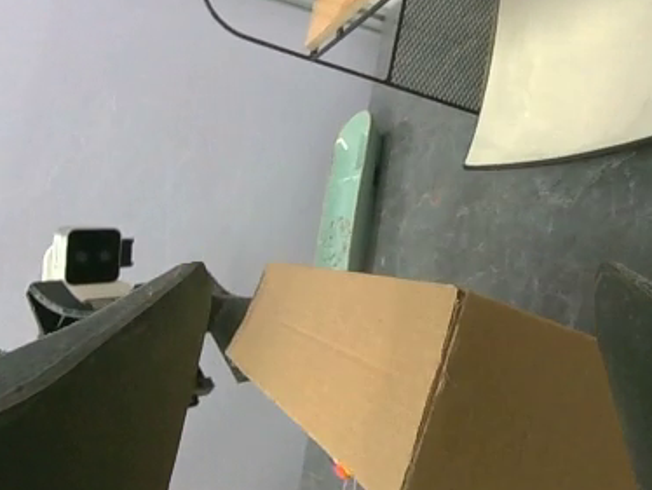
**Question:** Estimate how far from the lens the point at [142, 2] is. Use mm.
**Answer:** Looking through the camera, the point at [142, 2] is about 865 mm away.

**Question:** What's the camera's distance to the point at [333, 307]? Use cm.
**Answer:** Relative to the camera, the point at [333, 307] sits at a depth of 27 cm.

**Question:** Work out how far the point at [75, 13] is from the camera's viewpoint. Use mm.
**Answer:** From where the picture was taken, the point at [75, 13] is about 845 mm away.

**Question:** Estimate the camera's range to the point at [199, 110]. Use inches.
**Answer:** The point at [199, 110] is at a depth of 35 in.

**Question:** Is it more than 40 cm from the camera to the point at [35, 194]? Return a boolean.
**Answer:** True

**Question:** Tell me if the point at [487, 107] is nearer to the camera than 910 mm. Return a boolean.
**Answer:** True

